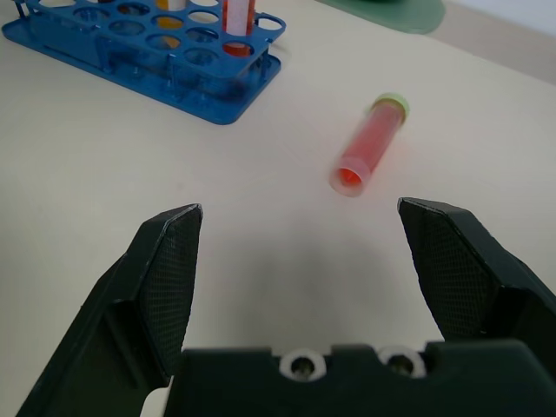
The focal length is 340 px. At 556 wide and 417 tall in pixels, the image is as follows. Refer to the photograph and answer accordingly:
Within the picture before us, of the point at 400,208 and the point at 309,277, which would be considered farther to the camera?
the point at 309,277

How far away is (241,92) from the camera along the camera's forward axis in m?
0.31

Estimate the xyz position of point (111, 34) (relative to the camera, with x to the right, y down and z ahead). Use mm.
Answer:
(-127, -138, 268)

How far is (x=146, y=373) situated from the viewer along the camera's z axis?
0.226 feet

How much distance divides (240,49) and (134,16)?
96 millimetres

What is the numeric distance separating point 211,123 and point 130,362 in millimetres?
247

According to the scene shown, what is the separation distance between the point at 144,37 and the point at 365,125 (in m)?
0.19

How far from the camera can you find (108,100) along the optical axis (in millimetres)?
286

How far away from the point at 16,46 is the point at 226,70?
0.687ft

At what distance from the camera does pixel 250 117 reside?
302mm

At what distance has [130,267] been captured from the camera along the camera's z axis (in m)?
0.07

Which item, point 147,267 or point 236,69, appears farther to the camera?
point 236,69

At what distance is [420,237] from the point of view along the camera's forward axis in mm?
92

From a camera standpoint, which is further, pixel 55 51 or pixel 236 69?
pixel 55 51

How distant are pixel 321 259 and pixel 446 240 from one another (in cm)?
13.8

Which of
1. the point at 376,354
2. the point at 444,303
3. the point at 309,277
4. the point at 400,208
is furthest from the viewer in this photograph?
the point at 309,277

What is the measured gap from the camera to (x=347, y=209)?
0.25 meters

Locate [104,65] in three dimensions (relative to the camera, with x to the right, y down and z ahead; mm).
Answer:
(-144, -123, 292)

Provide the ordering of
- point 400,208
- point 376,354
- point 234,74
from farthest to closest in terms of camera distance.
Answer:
1. point 234,74
2. point 400,208
3. point 376,354

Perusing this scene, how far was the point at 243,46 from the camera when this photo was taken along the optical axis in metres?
0.29

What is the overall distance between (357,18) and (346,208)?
0.35 meters

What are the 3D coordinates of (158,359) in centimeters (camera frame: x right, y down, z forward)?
(-2.3, 3.0, 6.8)

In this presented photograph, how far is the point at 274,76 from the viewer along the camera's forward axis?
344mm
